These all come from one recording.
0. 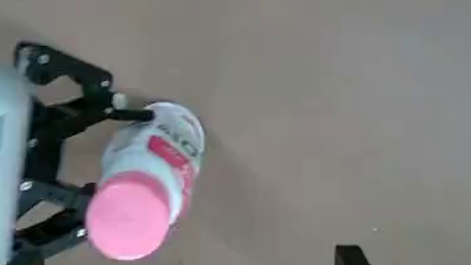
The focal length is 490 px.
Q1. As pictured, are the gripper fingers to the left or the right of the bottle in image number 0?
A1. Right.

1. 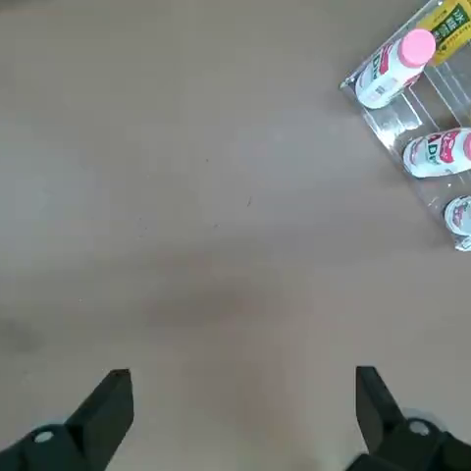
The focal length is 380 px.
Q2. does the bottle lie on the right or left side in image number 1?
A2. Right.

